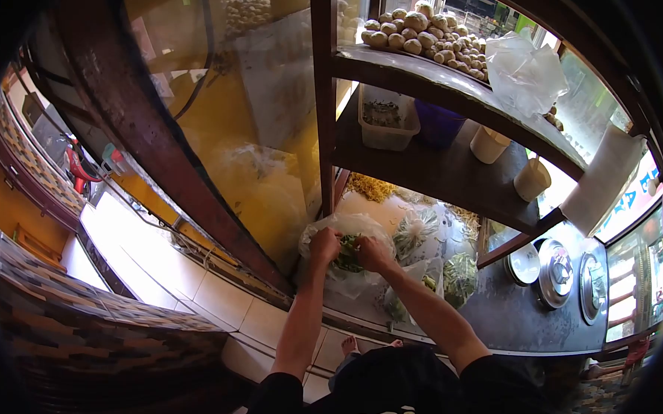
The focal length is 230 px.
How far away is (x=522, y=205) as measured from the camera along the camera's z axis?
38.8 centimetres

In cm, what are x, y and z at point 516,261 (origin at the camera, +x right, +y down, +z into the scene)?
(62.4, 18.2, 57.2)

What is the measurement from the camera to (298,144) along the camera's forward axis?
463 millimetres

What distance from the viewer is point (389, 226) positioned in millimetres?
691

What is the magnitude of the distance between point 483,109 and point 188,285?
70.15 inches

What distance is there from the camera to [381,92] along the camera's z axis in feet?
1.672

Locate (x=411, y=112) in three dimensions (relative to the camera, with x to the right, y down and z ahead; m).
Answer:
(0.166, -0.197, 0.431)

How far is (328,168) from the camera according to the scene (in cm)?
48.5

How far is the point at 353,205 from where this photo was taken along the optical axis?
0.732 metres

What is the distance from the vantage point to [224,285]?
4.445 feet

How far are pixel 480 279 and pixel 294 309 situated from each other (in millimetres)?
594

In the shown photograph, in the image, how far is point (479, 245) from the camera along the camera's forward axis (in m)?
0.644

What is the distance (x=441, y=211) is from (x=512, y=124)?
52.9 centimetres

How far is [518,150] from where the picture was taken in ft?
1.580

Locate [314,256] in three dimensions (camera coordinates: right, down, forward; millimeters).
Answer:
(-39, 112, 508)

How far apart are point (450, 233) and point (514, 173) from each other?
306mm
